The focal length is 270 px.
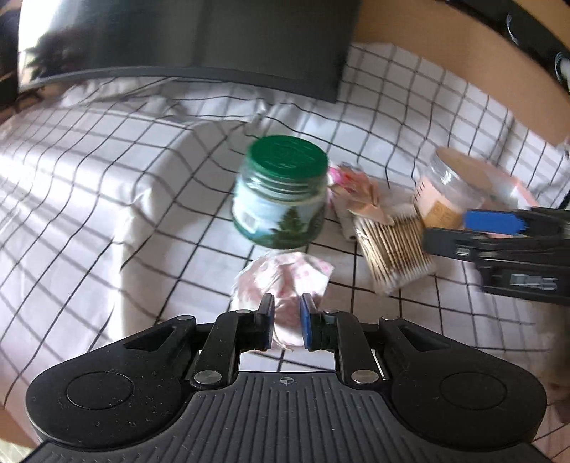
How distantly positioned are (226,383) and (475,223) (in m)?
0.22

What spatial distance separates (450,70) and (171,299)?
507mm

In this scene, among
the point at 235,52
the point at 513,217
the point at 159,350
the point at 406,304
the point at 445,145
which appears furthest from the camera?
the point at 445,145

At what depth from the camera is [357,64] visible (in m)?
0.36

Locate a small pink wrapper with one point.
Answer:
[352,188]

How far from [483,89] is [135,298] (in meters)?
0.57

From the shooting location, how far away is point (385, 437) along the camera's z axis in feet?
0.13

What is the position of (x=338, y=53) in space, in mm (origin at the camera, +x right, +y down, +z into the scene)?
(60, -210, 254)

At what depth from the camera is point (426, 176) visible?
23.6cm

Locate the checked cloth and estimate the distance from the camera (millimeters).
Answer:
(106,199), 223 millimeters

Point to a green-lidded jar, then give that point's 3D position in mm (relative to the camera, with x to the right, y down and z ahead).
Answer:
[281,199], at (-4, -25, 189)

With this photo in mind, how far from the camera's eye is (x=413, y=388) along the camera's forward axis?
0.05 metres

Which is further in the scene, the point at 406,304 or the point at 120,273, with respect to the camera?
the point at 406,304

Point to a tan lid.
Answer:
[467, 168]

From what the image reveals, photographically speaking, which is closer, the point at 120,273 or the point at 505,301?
the point at 120,273

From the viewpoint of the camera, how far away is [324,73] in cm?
27.4

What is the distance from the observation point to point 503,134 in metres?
0.34

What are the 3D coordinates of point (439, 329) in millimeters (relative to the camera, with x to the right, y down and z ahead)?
(133, 83, 196)

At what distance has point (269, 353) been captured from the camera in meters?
0.17

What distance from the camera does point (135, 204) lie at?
8.66 inches

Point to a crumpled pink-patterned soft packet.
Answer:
(285,281)

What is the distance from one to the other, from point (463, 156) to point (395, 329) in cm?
23.7
